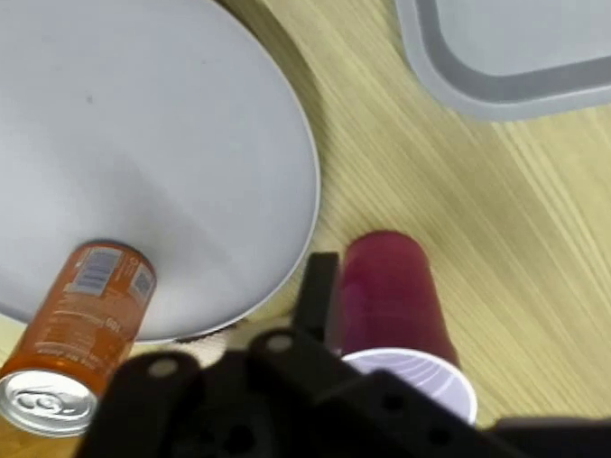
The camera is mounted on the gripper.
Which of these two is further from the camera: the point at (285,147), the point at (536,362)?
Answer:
the point at (536,362)
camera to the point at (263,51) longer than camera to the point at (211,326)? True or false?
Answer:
false
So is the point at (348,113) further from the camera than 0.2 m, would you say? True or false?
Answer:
true
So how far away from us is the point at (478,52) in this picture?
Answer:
0.340 m
